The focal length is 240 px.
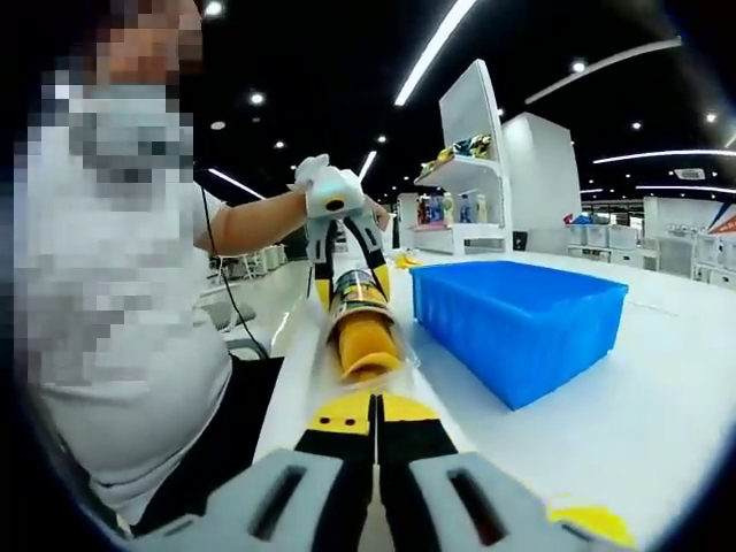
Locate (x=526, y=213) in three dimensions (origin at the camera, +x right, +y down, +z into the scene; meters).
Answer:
(1.811, -0.791, 2.570)

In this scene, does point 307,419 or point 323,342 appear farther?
point 323,342

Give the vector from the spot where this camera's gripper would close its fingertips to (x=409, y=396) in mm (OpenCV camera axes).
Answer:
(11, 36, 42)

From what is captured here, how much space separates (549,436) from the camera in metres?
0.098

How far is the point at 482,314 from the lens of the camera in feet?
0.552

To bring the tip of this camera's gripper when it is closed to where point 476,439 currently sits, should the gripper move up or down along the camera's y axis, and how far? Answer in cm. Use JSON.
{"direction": "down", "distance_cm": 4.4}

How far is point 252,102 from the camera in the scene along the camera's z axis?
2.323 m

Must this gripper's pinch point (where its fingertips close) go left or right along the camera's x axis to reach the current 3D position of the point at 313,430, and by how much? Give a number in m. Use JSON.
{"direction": "left", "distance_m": 0.036}

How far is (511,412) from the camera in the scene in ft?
0.432

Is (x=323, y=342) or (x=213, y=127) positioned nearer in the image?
(x=323, y=342)

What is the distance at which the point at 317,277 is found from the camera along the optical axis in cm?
31.6

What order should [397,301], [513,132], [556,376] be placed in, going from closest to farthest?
[556,376], [397,301], [513,132]

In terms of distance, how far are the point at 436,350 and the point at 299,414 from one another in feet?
0.501

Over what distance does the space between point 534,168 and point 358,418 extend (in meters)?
3.239

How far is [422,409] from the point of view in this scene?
0.090m

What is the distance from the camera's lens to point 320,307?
428 millimetres

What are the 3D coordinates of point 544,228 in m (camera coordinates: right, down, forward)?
(1.946, -0.576, 2.376)

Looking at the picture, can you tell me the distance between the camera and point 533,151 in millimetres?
2268

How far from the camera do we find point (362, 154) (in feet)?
15.491

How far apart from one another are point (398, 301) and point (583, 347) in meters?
0.326

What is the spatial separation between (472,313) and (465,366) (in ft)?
0.188

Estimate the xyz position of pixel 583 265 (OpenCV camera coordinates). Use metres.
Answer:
(0.786, -0.045, 0.698)

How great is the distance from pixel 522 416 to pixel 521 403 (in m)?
0.010

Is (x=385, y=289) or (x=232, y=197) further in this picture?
(x=232, y=197)

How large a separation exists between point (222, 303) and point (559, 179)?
3.802 metres

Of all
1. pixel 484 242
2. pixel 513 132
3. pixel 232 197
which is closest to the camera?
pixel 484 242

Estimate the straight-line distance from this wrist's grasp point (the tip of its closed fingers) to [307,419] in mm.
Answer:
79
